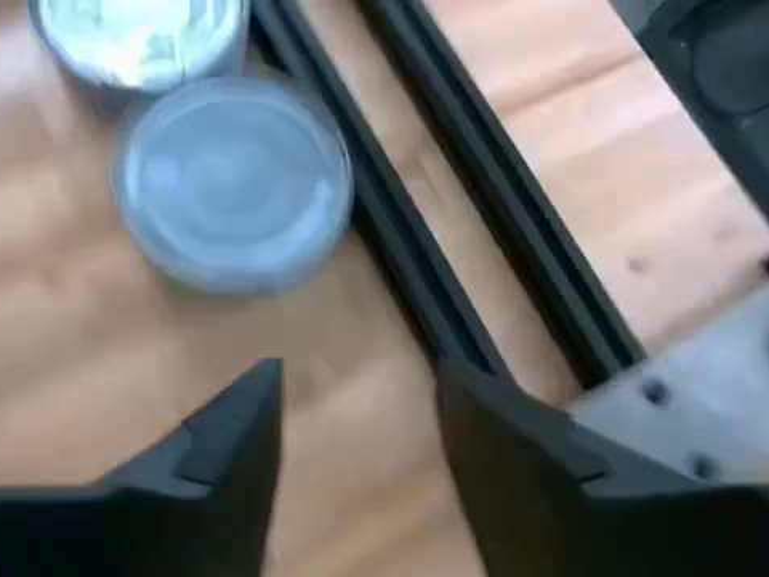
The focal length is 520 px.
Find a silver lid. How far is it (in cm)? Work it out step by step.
Position in the image: (143, 45)
Edges: (52, 46), (231, 46)
Span in the image = 231 - 52 = 179 px
Physical span: about 6.4 cm
Distance from the camera = focal length * physical span / span in the image = 520 * 6.4 / 179 = 18.6 cm
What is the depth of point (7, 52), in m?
0.225
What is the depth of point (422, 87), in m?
0.237
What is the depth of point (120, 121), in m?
0.221
